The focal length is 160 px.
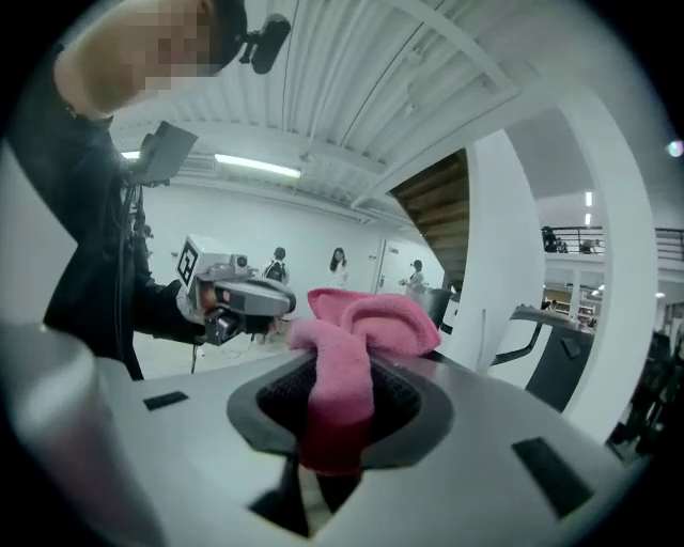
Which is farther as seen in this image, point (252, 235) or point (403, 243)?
point (403, 243)

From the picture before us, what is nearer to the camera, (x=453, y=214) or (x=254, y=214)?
(x=453, y=214)

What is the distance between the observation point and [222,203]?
2729 millimetres

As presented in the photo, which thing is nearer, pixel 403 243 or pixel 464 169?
pixel 464 169

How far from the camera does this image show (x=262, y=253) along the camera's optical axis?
3.09 meters

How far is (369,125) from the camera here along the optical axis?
4.461ft

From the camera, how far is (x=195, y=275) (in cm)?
15.9

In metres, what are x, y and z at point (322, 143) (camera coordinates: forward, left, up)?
(1.705, 0.224, 1.600)

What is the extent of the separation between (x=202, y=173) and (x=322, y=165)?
7.288ft

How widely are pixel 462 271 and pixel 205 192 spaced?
5.24 metres

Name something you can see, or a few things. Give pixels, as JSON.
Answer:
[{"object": "cloth", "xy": [347, 363]}]

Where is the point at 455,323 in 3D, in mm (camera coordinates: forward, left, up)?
(1021, -859, -384)

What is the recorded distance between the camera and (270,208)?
3.06m

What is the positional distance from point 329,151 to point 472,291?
2124 millimetres

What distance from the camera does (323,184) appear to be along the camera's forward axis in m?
2.84

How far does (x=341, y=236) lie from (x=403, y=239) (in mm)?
1733

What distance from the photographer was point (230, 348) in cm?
196.7

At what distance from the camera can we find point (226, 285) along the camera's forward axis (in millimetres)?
171
